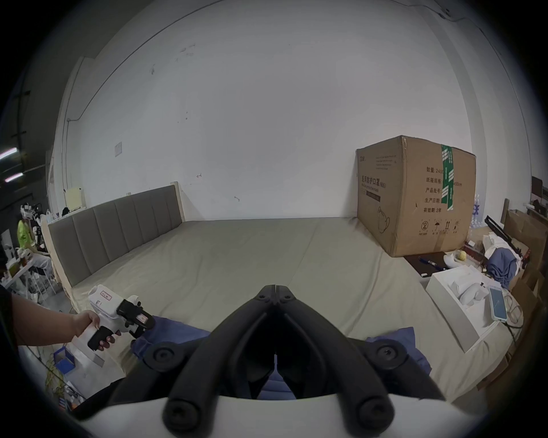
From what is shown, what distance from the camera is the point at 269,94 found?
973mm

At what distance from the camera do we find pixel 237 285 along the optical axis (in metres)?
0.505

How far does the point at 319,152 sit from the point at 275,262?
2.717ft

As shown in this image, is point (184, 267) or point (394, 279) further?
point (184, 267)

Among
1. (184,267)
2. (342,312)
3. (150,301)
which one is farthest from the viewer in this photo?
(184,267)

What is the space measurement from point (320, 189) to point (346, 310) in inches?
35.61

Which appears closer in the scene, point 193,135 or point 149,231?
point 149,231

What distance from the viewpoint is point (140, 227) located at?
89.5 cm

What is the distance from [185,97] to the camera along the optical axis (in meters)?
1.059

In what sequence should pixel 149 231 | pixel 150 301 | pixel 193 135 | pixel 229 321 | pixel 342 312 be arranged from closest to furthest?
pixel 229 321 < pixel 342 312 < pixel 150 301 < pixel 149 231 < pixel 193 135

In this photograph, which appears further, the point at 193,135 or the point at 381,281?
the point at 193,135

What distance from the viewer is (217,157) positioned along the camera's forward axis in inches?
46.79

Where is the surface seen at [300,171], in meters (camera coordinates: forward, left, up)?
(1.116, -0.192, 0.339)

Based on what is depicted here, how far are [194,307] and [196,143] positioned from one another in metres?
1.266

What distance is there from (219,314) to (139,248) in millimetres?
861

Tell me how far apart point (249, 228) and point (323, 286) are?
26.66 inches

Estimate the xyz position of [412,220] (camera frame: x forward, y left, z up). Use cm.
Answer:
(49.8, -55.8, -0.5)

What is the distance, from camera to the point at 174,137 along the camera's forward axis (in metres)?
1.193

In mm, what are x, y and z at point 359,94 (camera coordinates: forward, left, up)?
(848, -625, 911)

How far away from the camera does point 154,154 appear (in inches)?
50.05

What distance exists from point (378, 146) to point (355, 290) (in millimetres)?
669

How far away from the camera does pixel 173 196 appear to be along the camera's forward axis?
1257 millimetres

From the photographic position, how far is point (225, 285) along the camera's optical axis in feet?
1.663
